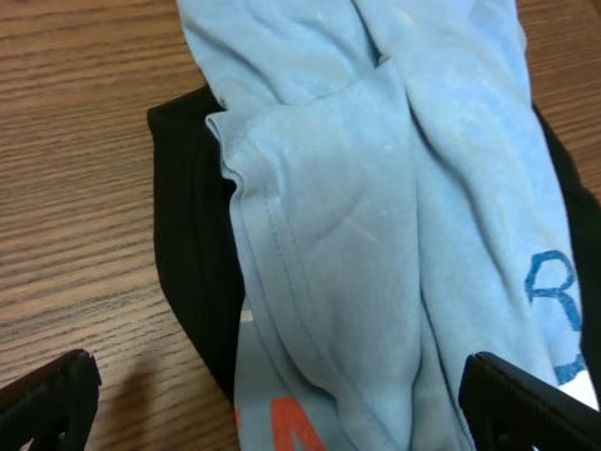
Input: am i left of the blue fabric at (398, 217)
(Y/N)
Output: Y
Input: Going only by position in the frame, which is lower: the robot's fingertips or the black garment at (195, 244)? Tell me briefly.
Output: In the frame, the robot's fingertips appear lower than the black garment at (195, 244).
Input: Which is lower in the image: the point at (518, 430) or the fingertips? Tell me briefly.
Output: In the image, the point at (518, 430) appears lower than the fingertips.
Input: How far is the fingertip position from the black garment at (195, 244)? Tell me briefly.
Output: The black garment at (195, 244) is 6.0 cm away.
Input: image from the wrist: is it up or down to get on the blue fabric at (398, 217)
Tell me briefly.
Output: Shift up.
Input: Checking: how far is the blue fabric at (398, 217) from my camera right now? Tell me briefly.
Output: Close to 15.0 cm.
